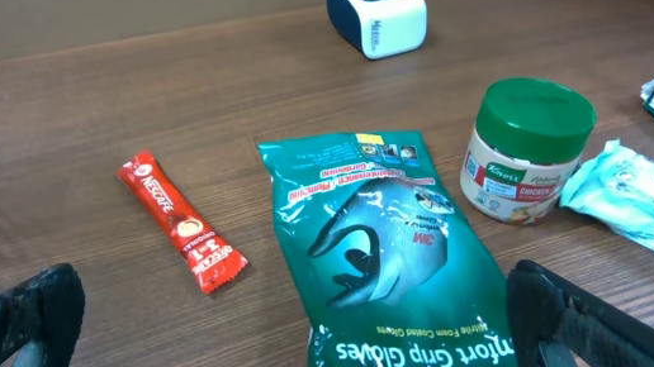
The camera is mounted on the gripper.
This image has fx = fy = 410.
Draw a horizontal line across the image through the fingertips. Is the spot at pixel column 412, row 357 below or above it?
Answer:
below
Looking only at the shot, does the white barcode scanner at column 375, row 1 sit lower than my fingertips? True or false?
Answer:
false
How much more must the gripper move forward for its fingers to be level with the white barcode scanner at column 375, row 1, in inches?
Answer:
about 16.5in
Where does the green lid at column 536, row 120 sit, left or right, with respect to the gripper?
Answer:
right
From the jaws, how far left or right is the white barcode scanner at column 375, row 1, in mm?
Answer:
right 90mm
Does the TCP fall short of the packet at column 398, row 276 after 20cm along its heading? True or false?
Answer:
false
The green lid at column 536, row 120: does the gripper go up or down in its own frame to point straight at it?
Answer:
down
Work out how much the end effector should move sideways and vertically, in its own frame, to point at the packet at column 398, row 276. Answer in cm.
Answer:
right 6.1cm and down 10.8cm
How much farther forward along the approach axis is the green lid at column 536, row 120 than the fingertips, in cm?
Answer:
about 16.4cm
